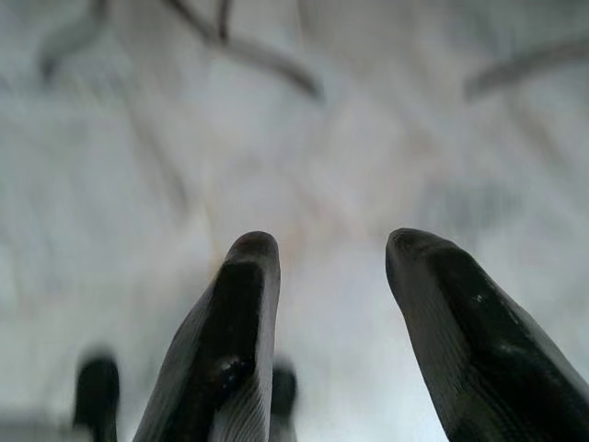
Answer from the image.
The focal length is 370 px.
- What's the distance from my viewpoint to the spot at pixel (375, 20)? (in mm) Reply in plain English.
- The spot at pixel (375, 20) appears at a camera distance of 890mm.
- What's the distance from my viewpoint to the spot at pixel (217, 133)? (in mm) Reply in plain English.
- The spot at pixel (217, 133) appears at a camera distance of 826mm.
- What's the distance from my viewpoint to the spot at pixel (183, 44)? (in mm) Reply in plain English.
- The spot at pixel (183, 44) appears at a camera distance of 891mm.
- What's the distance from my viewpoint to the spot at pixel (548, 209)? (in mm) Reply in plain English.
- The spot at pixel (548, 209) appears at a camera distance of 782mm.
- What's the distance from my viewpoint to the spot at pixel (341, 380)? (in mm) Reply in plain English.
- The spot at pixel (341, 380) appears at a camera distance of 631mm.
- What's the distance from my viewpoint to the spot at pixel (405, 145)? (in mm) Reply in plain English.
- The spot at pixel (405, 145) appears at a camera distance of 807mm.
